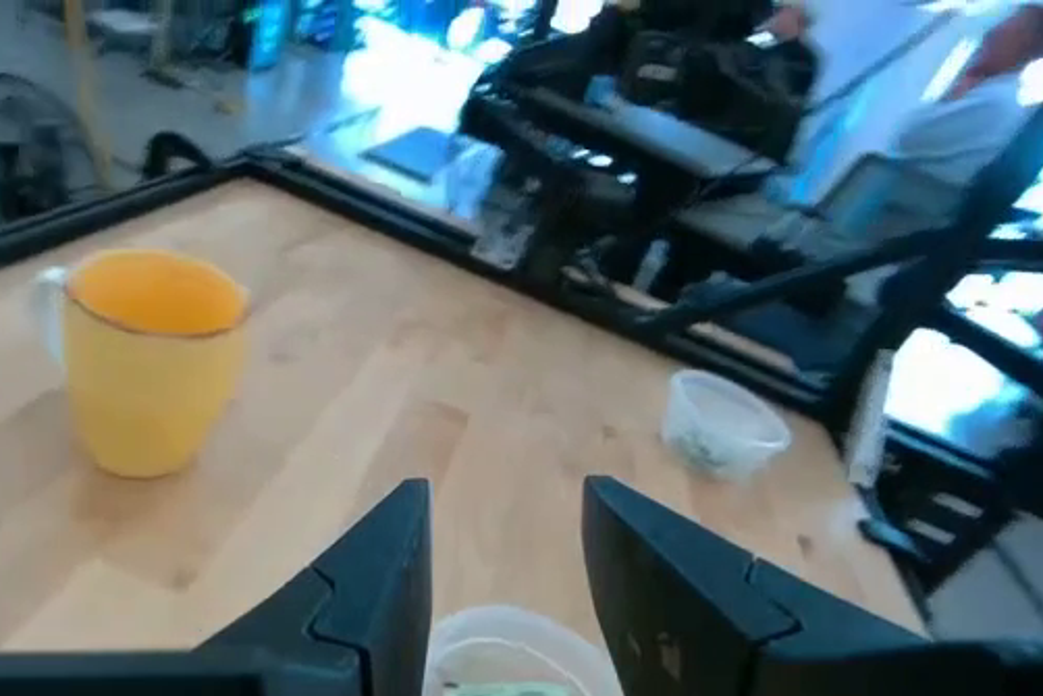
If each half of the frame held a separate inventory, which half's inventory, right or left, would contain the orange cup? Left
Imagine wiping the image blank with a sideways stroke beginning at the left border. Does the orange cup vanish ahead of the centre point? Yes
